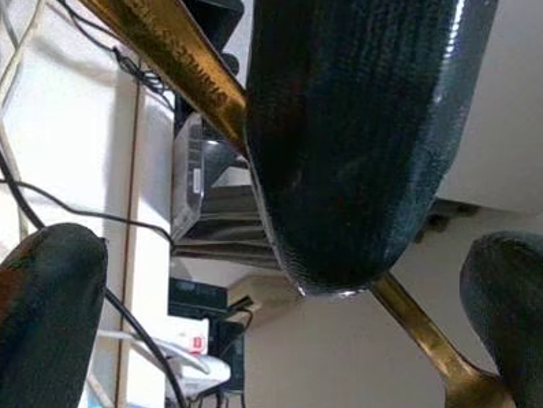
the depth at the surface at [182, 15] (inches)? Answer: roughly 3.5 in
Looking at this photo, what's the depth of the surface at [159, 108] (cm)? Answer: roughly 61.8 cm
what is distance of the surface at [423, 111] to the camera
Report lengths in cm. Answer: roughly 6.3 cm
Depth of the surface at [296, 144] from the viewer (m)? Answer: roughly 0.068 m
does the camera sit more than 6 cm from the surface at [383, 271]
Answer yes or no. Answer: yes
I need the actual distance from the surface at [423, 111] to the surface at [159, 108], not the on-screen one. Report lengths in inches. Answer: roughly 22.9 in
